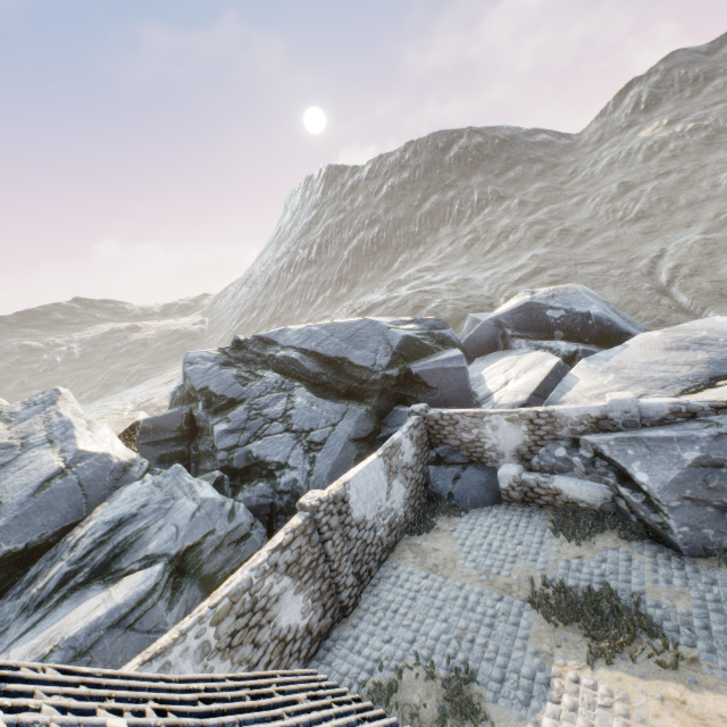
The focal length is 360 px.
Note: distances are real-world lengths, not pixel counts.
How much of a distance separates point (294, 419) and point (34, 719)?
12415mm

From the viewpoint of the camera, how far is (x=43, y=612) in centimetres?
946

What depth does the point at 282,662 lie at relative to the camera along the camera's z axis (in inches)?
308

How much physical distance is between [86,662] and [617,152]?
8915 cm

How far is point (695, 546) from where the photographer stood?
28.1 feet

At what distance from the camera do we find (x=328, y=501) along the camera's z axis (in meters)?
9.17

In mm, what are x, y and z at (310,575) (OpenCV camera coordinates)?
(-1258, 5045, 8656)

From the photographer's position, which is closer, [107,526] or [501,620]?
[501,620]

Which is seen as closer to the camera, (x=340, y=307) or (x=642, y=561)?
(x=642, y=561)

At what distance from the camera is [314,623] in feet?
28.3

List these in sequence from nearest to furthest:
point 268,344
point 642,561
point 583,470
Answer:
point 642,561, point 583,470, point 268,344

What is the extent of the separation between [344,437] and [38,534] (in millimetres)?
10090

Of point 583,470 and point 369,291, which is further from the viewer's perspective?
point 369,291

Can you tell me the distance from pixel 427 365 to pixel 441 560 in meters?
7.77

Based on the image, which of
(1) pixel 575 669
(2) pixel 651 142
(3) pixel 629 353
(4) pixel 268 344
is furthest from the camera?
(2) pixel 651 142

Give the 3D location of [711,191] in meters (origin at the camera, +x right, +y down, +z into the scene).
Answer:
(41.60, -20.56, 43.44)

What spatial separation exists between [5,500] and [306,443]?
9.86 metres

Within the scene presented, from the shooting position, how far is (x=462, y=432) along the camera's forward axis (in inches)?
514

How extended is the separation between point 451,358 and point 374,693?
38.0 feet

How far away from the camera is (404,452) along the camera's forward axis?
12422mm

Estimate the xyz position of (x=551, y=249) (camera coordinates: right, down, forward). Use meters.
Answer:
(24.74, -15.03, 47.84)

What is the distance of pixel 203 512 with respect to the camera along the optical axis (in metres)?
11.1

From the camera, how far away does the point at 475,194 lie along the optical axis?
7656cm
